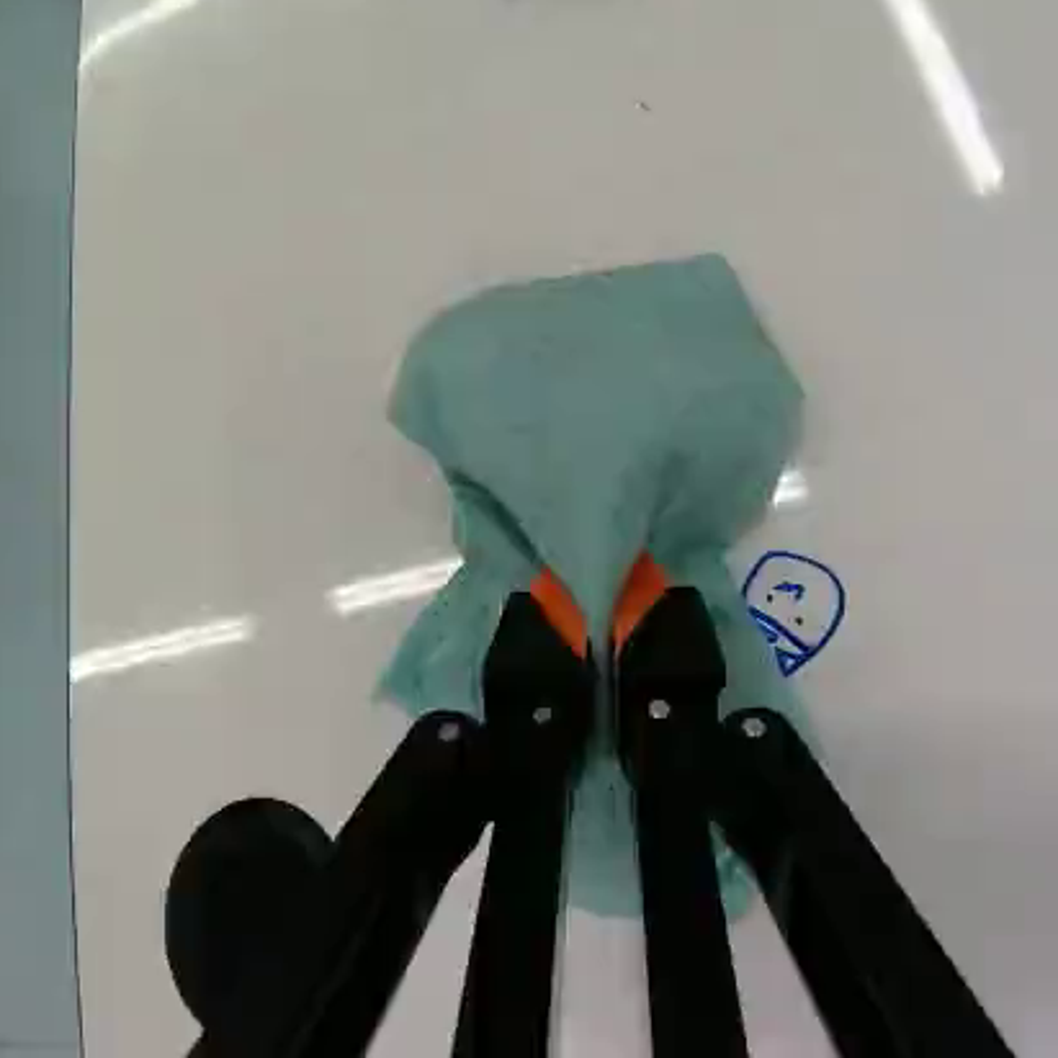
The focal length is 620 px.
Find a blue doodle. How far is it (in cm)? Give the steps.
Pixel: (796, 611)
Edge pixels: (770, 552), (822, 647)
Span in the image = sqrt((822 - 770)^2 + (647 - 552)^2) = 108 px
Real span ≈ 3.7 cm
Distance = focal length * real span / span in the image = 620 * 3.7 / 108 = 21.2 cm
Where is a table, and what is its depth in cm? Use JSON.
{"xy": [1036, 415], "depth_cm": 21.3}
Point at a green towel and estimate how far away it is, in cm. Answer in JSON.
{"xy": [598, 374], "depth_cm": 20.8}
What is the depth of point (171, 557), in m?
0.295
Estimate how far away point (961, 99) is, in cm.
24.8
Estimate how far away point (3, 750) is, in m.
1.244
